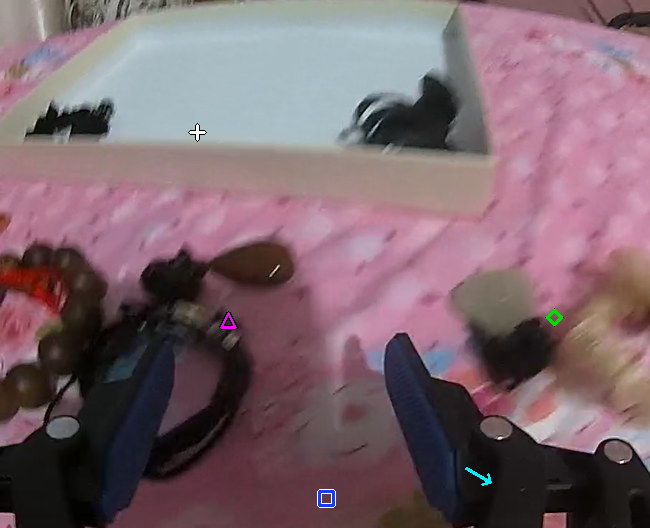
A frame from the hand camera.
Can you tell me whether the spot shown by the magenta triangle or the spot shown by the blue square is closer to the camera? the spot shown by the blue square
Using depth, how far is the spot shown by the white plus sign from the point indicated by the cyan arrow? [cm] 25.8 centimeters
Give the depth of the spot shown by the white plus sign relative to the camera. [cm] 26.7 centimeters
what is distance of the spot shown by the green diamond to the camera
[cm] 16.4 centimeters
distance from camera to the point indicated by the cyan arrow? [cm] 6.9 centimeters
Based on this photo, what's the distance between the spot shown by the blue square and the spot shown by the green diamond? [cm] 11.2 centimeters
